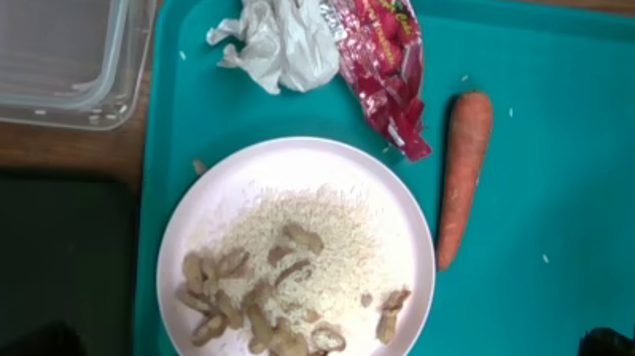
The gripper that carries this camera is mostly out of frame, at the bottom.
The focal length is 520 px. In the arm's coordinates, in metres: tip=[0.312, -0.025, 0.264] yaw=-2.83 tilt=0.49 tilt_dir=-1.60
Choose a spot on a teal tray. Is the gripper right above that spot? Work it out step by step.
Teal tray: pixel (573, 69)
Going straight down, the gripper lands at: (264, 215)
Offset right in the image ≈ 0.237 m
Offset up in the image ≈ 0.111 m
Image right, in the arm's axes = (cos(yaw), sin(yaw)) = (cos(-2.83), sin(-2.83)) = (-0.952, -0.307)
Image up, in the arm's axes = (-sin(yaw), cos(yaw)) = (0.307, -0.952)
Move = offset right × image right + offset up × image up = 0.237 × (-0.952, -0.307) + 0.111 × (0.307, -0.952) = (-0.192, -0.178) m
New position = tip + move = (0.312, -0.025) + (-0.192, -0.178) = (0.120, -0.203) m
Distance to move = √((-0.192)² + (-0.178)²) = 0.262 m
Lined up (within 0.02 m)? 0.262 ≥ 0.02, so no
